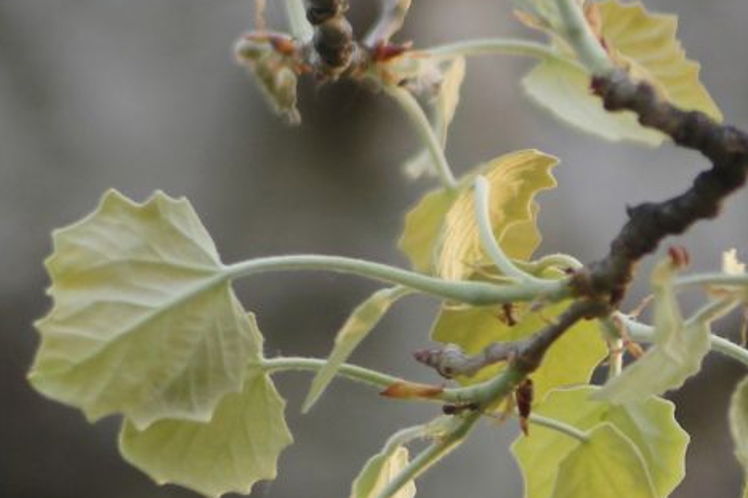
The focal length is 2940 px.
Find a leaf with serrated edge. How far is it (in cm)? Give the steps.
Location: (141, 316)
Edges: (103, 196), (180, 418)
Size in pixels = sqrt((180 - 103)^2 + (418 - 196)^2) = 235 px
True size ≈ 3.2 cm
Distance = focal length * true size / size in pixels = 2940 * 3.2 / 235 = 40.0 cm
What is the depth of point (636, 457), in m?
0.41
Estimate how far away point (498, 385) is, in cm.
38.9
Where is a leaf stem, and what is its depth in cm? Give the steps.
Location: (401, 279)
Edges: (226, 266), (567, 295)
Size in pixels = sqrt((567 - 226)^2 + (295 - 266)^2) = 342 px
True size ≈ 4.5 cm
Distance = focal length * true size / size in pixels = 2940 * 4.5 / 342 = 38.7 cm
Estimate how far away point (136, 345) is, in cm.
39.6
